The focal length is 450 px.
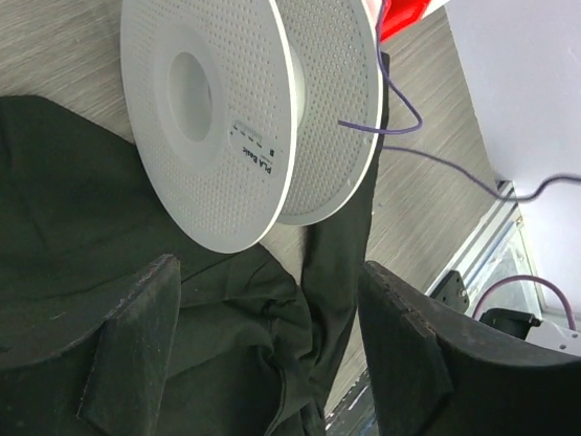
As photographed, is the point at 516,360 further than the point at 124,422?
No

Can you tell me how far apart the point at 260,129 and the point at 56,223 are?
17.8 cm

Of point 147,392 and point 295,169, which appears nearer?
point 147,392

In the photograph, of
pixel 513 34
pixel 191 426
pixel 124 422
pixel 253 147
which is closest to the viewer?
pixel 124 422

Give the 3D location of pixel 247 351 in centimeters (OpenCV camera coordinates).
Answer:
(-3.8, 11.7, 39.9)

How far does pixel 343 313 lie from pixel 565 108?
441mm

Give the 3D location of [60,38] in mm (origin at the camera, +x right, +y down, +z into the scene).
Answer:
(-167, -131, 318)

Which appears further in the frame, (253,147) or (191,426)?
(191,426)

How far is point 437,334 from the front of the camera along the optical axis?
3.21 inches

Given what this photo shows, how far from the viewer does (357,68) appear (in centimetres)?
25.0

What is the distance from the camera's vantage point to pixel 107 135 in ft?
1.104

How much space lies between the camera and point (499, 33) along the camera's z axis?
2.055ft

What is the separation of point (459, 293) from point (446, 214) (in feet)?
0.385

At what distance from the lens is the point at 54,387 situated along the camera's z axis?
0.063 m

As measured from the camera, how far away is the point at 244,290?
38.8 centimetres

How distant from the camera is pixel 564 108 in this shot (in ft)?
2.084

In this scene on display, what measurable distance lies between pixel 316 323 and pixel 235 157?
261mm

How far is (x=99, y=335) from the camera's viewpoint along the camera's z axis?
80 millimetres

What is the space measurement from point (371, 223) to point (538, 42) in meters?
0.342

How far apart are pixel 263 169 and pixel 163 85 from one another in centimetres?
11.3

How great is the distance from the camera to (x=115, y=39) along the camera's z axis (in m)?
0.343

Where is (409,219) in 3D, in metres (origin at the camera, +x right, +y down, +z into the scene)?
(0.155, 0.002, 0.596)

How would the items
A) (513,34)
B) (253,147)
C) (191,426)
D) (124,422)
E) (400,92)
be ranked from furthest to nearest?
1. (513,34)
2. (400,92)
3. (191,426)
4. (253,147)
5. (124,422)
